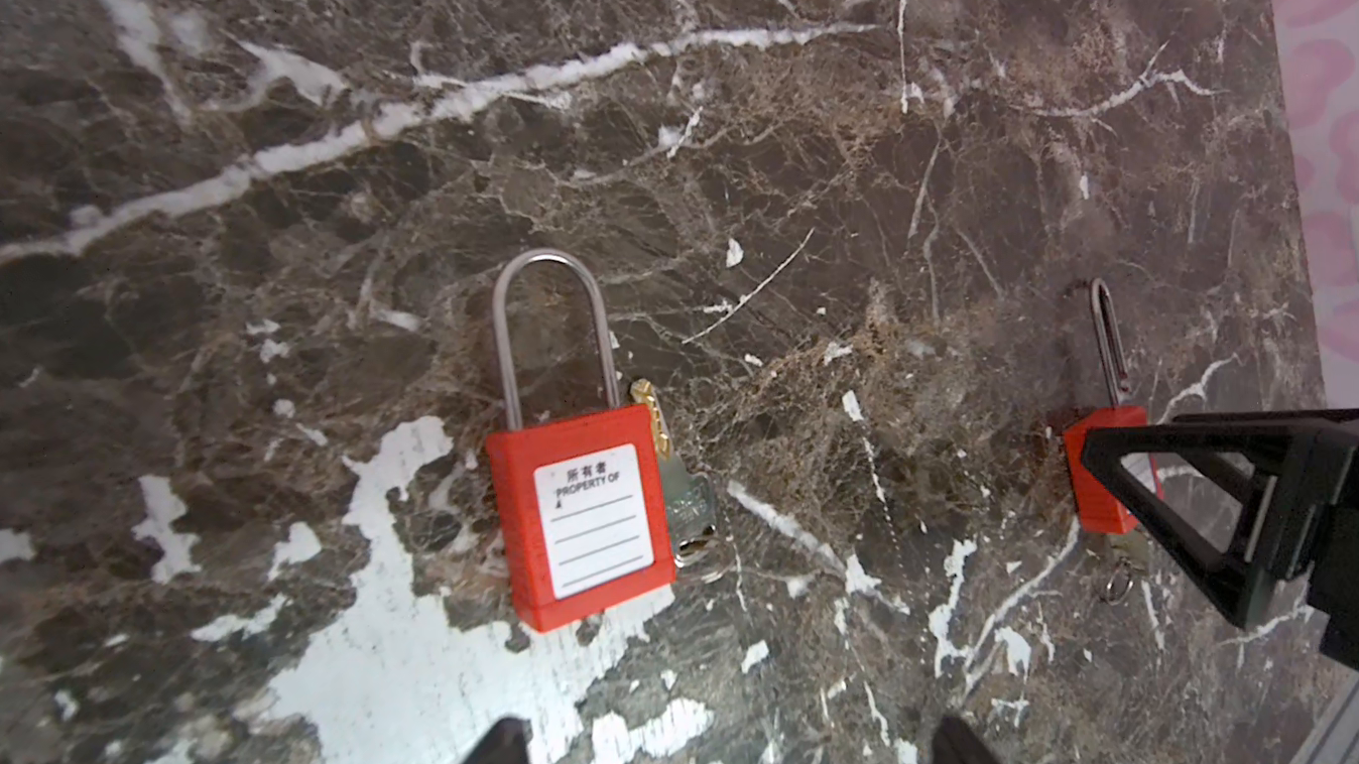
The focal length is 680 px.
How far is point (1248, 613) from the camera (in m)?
0.22
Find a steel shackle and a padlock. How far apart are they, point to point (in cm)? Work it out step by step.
Steel shackle: at (538, 254), depth: about 17.3 cm
Padlock: at (579, 481), depth: about 16.6 cm
Difference in the image plane: about 5.4 cm
Depth difference = 17.3 - 16.6 = 0.7 cm
Distance = sqrt(difference in the image plane^2 + depth difference^2) = sqrt(5.4^2 + 0.7^2) = 5.4 cm
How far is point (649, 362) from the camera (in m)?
0.20
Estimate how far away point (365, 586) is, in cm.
15.8
